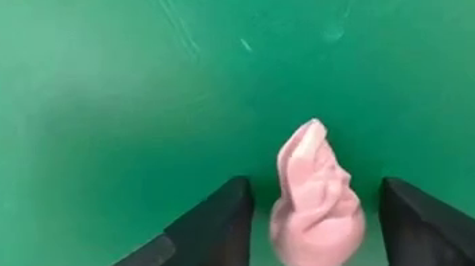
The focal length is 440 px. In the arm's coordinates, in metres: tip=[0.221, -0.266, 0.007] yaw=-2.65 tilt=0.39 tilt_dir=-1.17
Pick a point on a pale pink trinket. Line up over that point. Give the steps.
Pale pink trinket: at (314, 207)
Spot straight below the gripper: (314, 199)
Error right in the picture ≈ -0.001 m
Error up in the picture ≈ 0.000 m
Picture right, in the arm's axes = (cos(yaw), sin(yaw)) = (cos(-2.65), sin(-2.65)) = (-0.882, -0.472)
Picture up, in the arm's axes = (-sin(yaw), cos(yaw)) = (0.472, -0.882)
Move = error right * picture right + error up * picture up = -0.001 * (-0.882, -0.472) + 0.000 * (0.472, -0.882) = (0.001, 0.000) m
Target = tip + move = (0.221, -0.266) + (0.001, 0.000) = (0.222, -0.266) m
Distance to move = sqrt(0.001^2 + 0.000^2) = 0.001 m
Lined up already (within 0.02 m)? 0.001 < 0.02, so yes
